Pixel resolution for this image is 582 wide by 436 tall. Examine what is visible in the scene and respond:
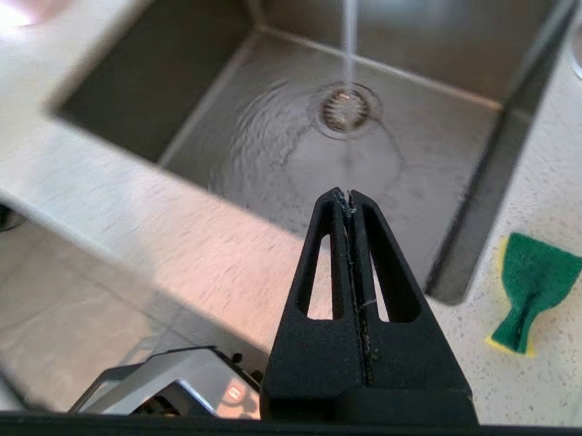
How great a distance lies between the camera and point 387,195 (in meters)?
0.580

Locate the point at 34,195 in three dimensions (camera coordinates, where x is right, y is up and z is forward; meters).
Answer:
(-0.268, 0.024, 0.422)

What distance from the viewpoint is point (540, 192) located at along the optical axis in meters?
0.340

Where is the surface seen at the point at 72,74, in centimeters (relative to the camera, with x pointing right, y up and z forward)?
(-26.1, 17.2, 48.1)

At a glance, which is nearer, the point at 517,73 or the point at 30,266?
the point at 517,73

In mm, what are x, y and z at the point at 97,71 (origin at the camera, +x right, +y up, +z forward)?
(-242, 184, 502)

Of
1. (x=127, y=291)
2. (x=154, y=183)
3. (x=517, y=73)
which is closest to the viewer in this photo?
(x=154, y=183)

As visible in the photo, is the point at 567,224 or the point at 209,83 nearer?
the point at 567,224

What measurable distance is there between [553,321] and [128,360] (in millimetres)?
1138

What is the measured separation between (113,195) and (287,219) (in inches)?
10.22

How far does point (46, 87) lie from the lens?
1.564 ft

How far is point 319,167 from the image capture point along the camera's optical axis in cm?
61.3

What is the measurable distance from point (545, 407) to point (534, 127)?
24.7cm

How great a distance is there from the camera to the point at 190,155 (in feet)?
2.152

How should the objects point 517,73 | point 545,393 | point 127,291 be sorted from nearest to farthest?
point 545,393
point 517,73
point 127,291

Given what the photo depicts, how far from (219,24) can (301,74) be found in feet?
0.500

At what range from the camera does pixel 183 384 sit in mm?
906

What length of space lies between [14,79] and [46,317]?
975 millimetres

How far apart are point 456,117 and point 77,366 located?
1.199 m

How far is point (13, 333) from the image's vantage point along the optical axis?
1.227 metres

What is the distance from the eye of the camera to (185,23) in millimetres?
584

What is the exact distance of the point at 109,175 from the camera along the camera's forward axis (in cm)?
41.6

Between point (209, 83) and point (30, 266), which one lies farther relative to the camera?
point (30, 266)
